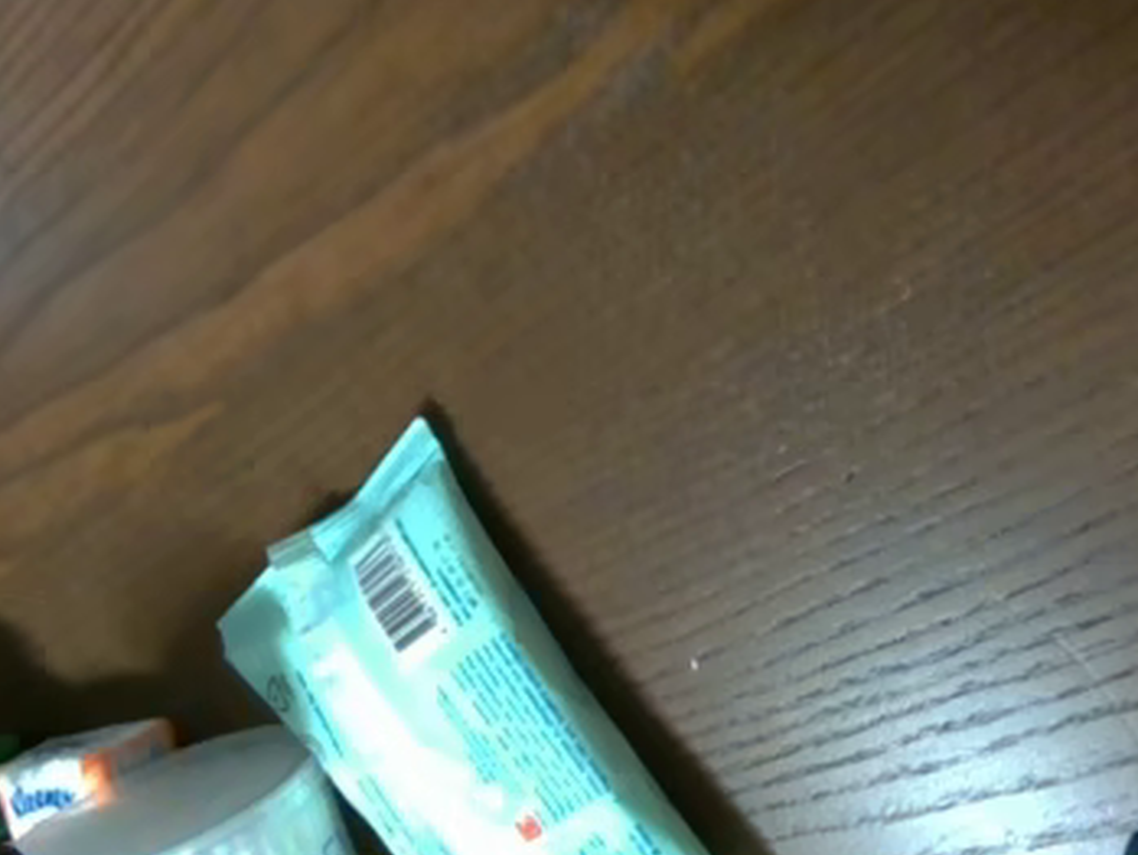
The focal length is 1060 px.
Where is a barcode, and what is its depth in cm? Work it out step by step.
Location: (405, 615)
Edges: (367, 549), (419, 639)
Size in pixels = √((419 − 367)² + (639 − 549)²) = 104 px
Actual size ≈ 2.4 cm
Depth = focal length × actual size / size in pixels = 1060 × 2.4 / 104 = 24.5 cm
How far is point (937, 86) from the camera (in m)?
0.174
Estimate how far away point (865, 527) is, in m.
0.200
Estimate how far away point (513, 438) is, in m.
0.229
